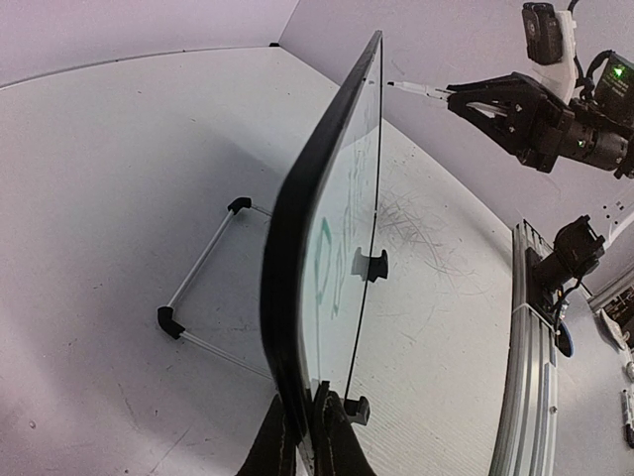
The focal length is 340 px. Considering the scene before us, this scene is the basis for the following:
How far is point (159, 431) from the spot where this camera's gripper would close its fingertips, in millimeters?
144

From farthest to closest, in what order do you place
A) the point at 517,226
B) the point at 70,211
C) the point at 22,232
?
the point at 517,226 > the point at 70,211 > the point at 22,232

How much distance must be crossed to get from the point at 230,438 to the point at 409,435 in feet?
0.507

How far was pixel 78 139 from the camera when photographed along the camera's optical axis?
11.40 inches

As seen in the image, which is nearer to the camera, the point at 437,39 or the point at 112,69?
the point at 112,69

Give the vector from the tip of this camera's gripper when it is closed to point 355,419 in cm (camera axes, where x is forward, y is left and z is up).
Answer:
(12.2, -3.3, -8.4)

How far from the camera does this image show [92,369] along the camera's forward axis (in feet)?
0.581

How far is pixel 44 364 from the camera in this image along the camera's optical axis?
160 mm

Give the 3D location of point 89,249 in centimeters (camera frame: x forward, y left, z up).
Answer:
(22.8, 17.3, -1.4)

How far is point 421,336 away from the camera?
1.081 ft

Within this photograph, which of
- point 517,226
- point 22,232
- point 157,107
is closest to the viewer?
point 22,232

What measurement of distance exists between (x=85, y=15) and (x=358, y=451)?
21.91 inches

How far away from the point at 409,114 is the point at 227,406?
680 mm

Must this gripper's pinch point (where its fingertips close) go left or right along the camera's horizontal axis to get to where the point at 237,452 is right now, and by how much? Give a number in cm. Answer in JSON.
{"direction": "left", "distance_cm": 4.7}

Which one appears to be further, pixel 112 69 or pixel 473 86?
pixel 112 69

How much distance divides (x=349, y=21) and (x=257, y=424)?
790mm

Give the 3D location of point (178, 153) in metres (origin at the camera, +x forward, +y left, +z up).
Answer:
(0.345, 0.142, 0.086)

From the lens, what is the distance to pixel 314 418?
0.231 ft

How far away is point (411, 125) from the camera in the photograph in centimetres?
70.8

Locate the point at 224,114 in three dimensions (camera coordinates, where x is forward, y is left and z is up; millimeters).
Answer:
(434, 115, 160)

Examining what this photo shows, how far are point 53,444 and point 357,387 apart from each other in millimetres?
230

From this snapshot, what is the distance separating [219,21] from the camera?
0.565 metres

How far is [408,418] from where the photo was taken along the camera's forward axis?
257 mm

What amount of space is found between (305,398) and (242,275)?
0.226m

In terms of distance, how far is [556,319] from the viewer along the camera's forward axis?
0.459 metres

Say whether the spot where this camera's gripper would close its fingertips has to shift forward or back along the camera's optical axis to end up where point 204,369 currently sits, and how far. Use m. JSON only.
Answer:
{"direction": "forward", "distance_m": 0.122}

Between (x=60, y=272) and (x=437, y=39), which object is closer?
(x=60, y=272)
